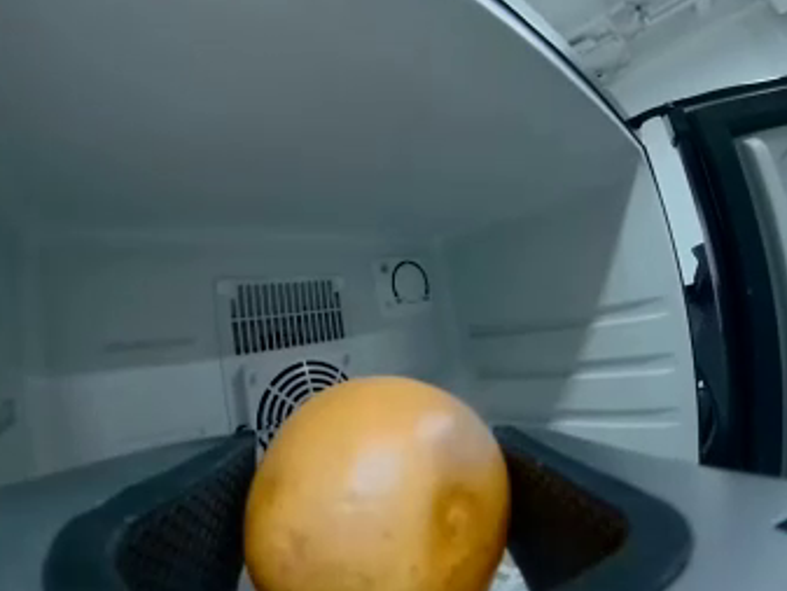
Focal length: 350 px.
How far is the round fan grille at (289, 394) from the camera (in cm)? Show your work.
Real span ≈ 6.4 cm
Edge pixels: (257, 421), (328, 363)
Span in pixels = √((328 − 257)² + (421 − 363)²) = 92 px
Depth = focal length × real span / span in pixels = 350 × 6.4 / 92 = 24.3 cm
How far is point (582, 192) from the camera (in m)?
0.25
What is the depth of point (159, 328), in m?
0.20
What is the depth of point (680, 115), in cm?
19.8
